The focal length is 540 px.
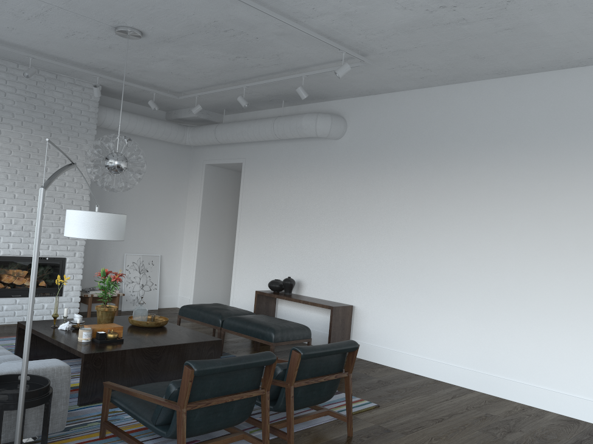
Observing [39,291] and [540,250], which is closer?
[540,250]

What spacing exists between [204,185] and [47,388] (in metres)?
6.31

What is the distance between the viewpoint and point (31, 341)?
16.5ft

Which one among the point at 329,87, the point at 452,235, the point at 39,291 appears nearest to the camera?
the point at 452,235

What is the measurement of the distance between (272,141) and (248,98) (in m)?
0.75

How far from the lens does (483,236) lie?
5561 millimetres

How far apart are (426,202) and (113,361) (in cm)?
366

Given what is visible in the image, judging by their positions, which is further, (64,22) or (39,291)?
(39,291)

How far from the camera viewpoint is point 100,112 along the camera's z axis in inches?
295

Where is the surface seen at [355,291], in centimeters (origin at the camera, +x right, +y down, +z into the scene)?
(73, 85, 663)

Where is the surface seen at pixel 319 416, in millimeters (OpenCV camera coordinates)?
(167, 1446, 3997)

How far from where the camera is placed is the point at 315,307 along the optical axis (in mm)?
7044

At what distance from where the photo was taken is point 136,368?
434 centimetres

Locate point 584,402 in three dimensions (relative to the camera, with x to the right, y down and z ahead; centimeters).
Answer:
(256, 161, 479)

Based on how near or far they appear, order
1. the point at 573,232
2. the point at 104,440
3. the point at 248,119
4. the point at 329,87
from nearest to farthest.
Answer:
the point at 104,440 → the point at 573,232 → the point at 329,87 → the point at 248,119

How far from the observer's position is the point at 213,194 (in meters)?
9.10

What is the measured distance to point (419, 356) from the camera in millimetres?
5955

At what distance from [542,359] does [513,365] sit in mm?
298

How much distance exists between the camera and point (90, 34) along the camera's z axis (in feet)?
17.6

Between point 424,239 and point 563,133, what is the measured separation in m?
1.77

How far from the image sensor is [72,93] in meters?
7.10

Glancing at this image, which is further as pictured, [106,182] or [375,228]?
[375,228]

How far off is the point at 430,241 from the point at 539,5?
2.76m
